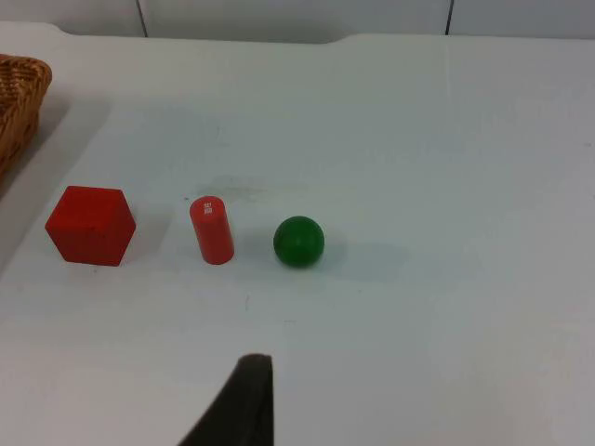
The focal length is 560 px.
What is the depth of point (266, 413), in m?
0.092
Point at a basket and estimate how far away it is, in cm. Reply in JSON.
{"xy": [25, 78], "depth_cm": 58.0}
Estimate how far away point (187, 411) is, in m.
0.406
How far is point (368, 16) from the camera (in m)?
0.714
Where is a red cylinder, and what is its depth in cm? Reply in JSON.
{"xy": [207, 211], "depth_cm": 45.2}
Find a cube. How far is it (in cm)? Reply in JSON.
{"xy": [89, 227], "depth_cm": 46.0}
